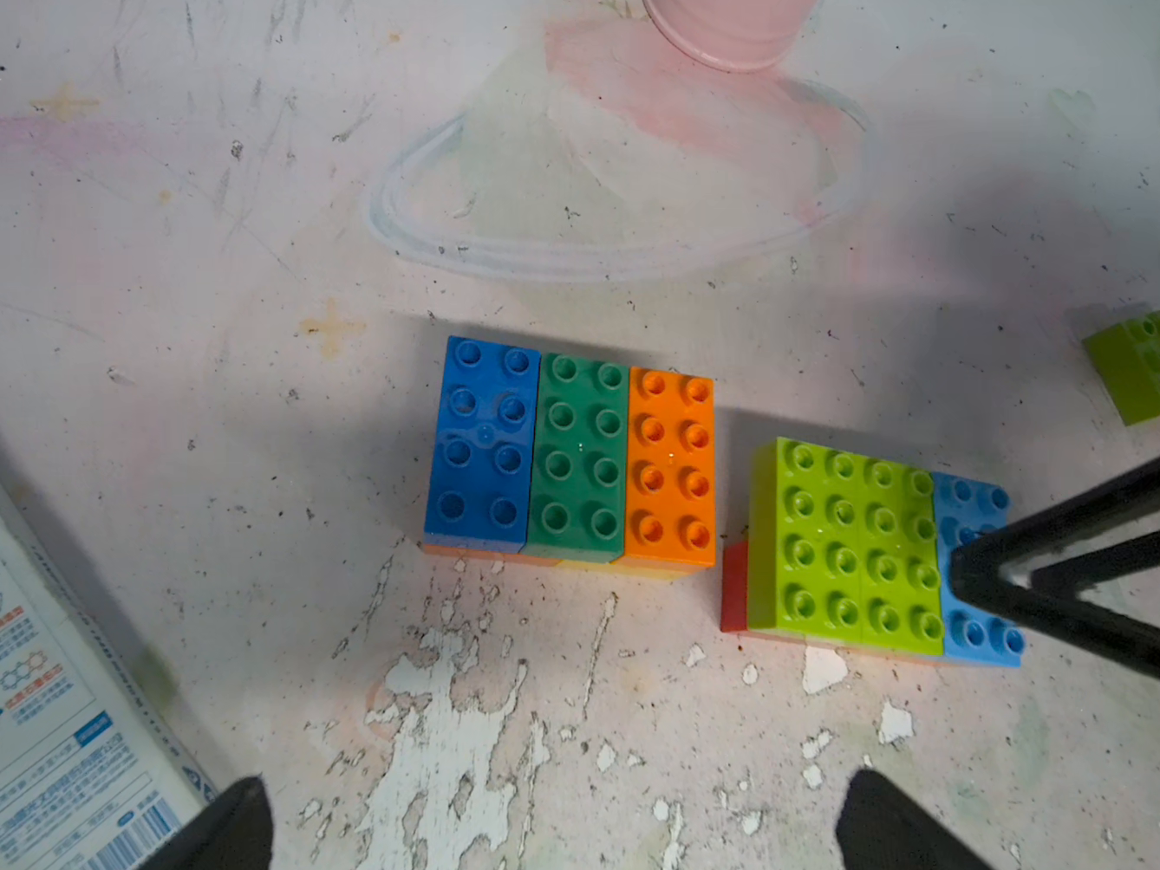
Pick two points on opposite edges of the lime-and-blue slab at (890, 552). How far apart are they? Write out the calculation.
Physical size ≈ 6.5 cm
Opposite edges: (875, 648), (904, 464)
Size in pixels = √((904 − 875)² + (648 − 464)²) = 186 px
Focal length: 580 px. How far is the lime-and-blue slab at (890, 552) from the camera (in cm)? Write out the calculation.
Distance from the camera = focal length × physical size ÷ size in pixels = 580 × 6.5 ÷ 186 = 20.3 cm
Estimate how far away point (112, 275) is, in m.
0.222
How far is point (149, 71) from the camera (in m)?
0.249
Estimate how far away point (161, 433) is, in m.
0.209
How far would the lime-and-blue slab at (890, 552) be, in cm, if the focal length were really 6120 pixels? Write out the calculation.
Distance from the camera = focal length × physical size ÷ size in pixels = 6120 × 6.5 ÷ 186 = 213.9 cm
